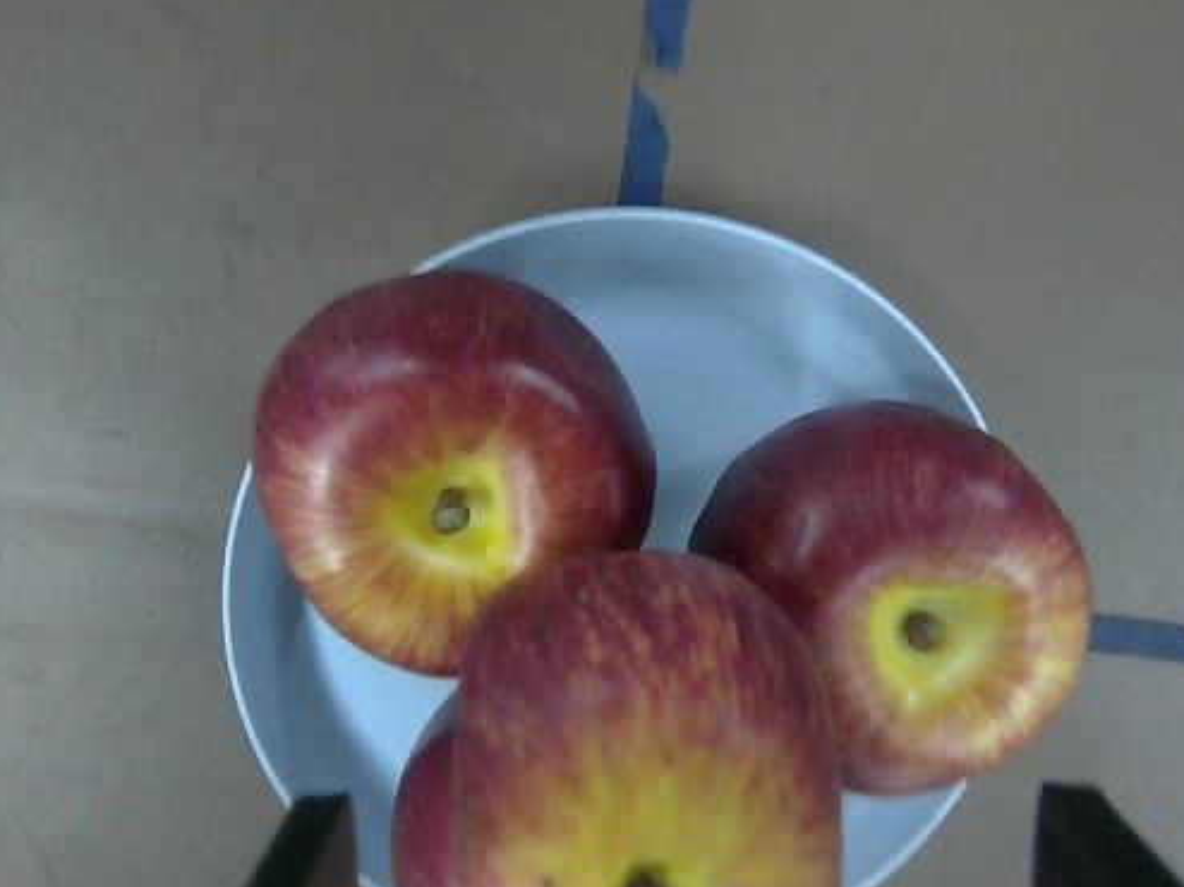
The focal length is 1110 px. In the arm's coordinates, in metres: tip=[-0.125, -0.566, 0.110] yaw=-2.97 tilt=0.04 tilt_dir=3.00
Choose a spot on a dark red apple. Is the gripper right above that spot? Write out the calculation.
Dark red apple: at (928, 569)
Where the gripper would land: (689, 816)
Offset right in the image: about 0.048 m
Offset up in the image: about 0.024 m
Image right, in the arm's axes = (cos(yaw), sin(yaw)) = (cos(-2.97), sin(-2.97)) = (-0.985, -0.171)
Image up, in the arm's axes = (-sin(yaw), cos(yaw)) = (0.171, -0.985)
Move = offset right * image right + offset up * image up = 0.048 * (-0.985, -0.171) + 0.024 * (0.171, -0.985) = (-0.043, -0.032) m
Goal = tip + move = (-0.125, -0.566) + (-0.043, -0.032) = (-0.168, -0.598) m
Length of the move = sqrt((-0.043)^2 + (-0.032)^2) = 0.054 m
Lined up (within 0.02 m)? 0.054 >= 0.02, so no
